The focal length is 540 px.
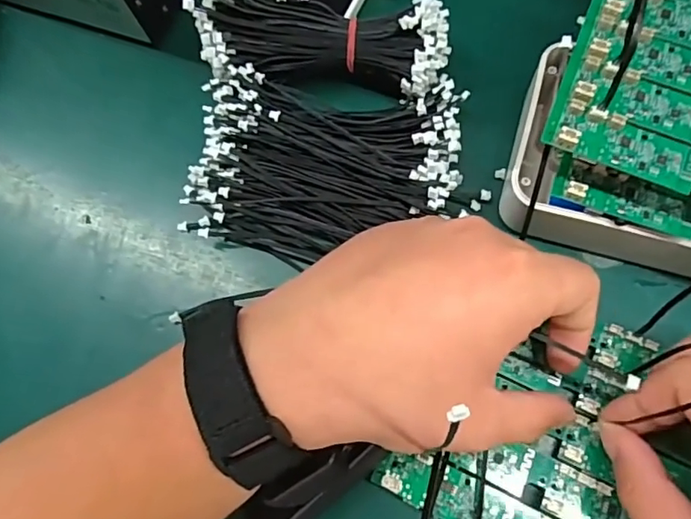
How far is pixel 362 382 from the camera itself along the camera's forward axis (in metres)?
0.188

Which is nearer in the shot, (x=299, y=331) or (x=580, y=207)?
(x=299, y=331)

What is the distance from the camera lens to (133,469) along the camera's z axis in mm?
192

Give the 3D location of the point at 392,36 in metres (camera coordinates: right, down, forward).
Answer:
(0.026, -0.123, 0.295)

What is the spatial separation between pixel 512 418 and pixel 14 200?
0.303 m

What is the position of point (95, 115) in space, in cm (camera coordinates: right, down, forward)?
(-16.4, -9.5, 36.1)

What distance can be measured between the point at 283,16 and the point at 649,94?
19.1 cm

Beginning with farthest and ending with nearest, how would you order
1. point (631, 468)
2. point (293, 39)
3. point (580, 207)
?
point (293, 39) > point (580, 207) > point (631, 468)

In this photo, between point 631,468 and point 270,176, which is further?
point 270,176

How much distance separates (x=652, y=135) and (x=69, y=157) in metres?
0.330

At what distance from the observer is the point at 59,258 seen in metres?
0.314

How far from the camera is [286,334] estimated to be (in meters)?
0.191

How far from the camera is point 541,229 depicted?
0.956 ft

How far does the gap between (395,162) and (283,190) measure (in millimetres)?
63

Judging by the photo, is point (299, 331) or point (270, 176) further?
point (270, 176)

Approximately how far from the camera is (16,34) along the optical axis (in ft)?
1.193

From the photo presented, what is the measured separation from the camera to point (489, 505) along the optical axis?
0.809ft

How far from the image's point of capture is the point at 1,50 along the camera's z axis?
1.192 ft

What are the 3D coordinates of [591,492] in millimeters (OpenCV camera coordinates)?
(114, 107, 247)

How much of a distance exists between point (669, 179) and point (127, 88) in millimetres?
324

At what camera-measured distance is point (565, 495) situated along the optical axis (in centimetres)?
24.6

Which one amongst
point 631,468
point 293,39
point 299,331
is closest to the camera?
point 299,331

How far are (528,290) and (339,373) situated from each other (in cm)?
7.6
